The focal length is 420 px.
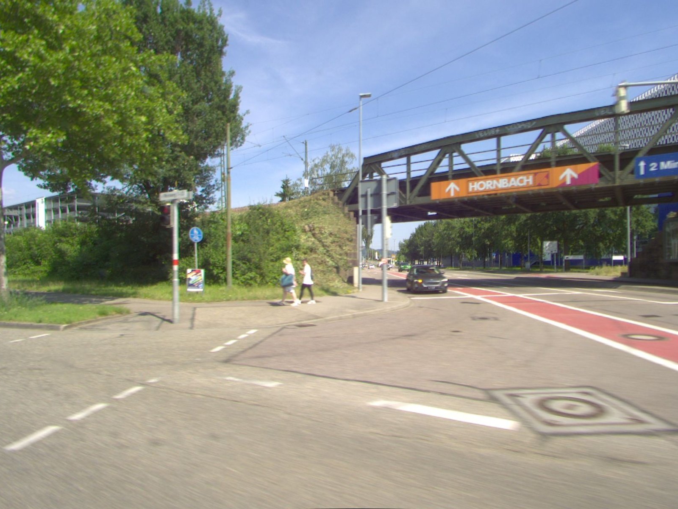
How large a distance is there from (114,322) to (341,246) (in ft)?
51.2

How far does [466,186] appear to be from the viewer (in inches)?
958

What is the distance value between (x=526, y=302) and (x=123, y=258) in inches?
1099

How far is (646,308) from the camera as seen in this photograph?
40.8 feet

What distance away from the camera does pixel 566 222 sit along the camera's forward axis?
56.3m

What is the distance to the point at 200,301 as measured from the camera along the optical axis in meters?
15.8

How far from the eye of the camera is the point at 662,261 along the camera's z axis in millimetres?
28607

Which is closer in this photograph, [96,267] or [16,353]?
[16,353]

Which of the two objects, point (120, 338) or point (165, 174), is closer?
point (120, 338)

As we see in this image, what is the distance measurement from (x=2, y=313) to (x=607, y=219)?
5081 cm

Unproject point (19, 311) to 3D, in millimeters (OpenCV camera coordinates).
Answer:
(-8700, 1511, 11700)

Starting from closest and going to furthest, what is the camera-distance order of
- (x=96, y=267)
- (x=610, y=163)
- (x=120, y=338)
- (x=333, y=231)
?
(x=120, y=338) → (x=610, y=163) → (x=333, y=231) → (x=96, y=267)

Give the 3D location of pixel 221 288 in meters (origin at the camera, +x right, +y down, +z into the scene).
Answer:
(-5.62, 1.58, 20.17)

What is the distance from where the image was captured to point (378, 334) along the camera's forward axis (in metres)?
8.91

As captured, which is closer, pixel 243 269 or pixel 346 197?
pixel 243 269

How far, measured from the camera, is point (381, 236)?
15.6 meters

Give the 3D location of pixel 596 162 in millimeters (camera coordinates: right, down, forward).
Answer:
(12939, -4433, 20486)

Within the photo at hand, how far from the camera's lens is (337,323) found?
11024 millimetres

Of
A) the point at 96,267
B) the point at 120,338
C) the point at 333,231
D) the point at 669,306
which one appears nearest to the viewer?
the point at 120,338

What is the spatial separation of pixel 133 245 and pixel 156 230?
1.51 meters

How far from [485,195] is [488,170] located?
5.51 feet

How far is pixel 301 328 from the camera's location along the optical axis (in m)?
10.2

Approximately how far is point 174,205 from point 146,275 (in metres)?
4.95
